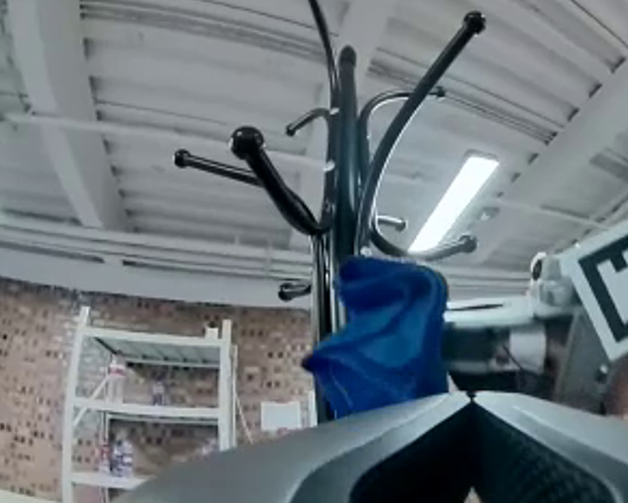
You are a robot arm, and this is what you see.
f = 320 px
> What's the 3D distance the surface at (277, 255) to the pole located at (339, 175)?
Approx. 247 centimeters.
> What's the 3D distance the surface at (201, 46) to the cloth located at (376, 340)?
Approx. 206 centimeters.
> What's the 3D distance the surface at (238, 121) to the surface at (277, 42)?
Approx. 62 centimeters.
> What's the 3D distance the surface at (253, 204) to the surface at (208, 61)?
Approx. 123 centimeters.
